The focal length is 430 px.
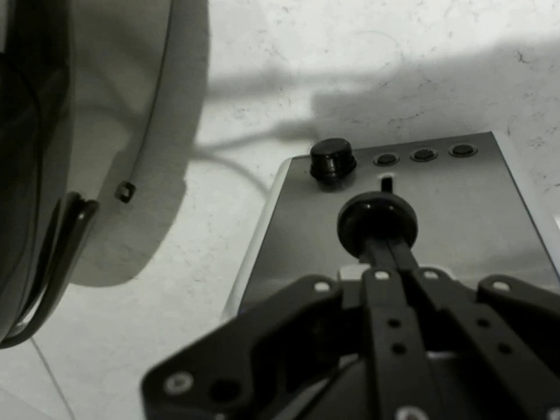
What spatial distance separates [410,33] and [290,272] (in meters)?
0.167

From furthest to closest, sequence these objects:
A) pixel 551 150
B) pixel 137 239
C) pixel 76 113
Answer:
pixel 137 239, pixel 551 150, pixel 76 113

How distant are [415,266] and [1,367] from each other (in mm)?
671

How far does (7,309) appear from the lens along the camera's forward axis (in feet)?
0.730

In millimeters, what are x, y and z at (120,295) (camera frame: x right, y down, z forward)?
(-168, 91, 463)

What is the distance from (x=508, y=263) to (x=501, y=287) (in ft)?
0.214

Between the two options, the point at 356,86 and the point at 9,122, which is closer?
the point at 9,122

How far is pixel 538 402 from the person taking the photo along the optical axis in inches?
2.75

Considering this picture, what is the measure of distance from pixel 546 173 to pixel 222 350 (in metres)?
0.288

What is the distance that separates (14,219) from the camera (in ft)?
0.595

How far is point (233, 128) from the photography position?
320 mm

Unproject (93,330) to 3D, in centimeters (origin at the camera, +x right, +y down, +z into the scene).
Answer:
(-21.7, 14.1, 51.1)

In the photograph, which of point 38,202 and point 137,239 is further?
point 137,239

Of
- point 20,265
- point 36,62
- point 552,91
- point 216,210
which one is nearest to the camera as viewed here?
point 36,62

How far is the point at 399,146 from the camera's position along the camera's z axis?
0.884ft

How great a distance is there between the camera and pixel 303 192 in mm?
254

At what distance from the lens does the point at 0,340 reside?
9.94 inches

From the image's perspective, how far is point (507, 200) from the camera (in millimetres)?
201

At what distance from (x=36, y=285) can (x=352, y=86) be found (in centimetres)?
22.3

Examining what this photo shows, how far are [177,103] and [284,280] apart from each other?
7.05 inches

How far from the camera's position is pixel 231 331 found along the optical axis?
10.1 cm

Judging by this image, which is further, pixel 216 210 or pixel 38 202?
pixel 216 210

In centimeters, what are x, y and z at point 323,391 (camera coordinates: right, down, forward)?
(0.9, 3.7, 8.7)
